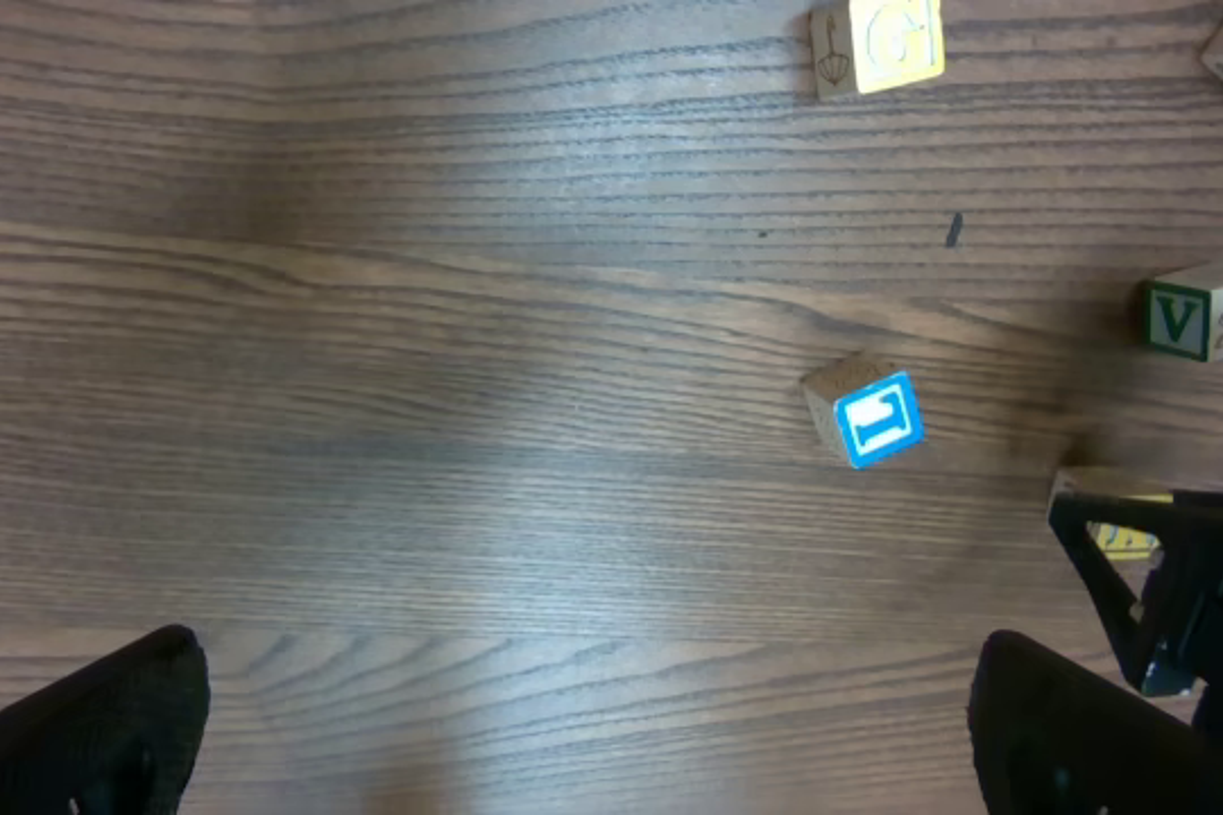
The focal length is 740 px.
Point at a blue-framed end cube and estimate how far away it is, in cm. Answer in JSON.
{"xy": [879, 417], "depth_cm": 27.5}
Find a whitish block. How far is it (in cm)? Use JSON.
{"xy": [1212, 304], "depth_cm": 27.5}
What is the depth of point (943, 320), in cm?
29.8
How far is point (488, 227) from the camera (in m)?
0.266
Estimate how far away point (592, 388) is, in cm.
29.0
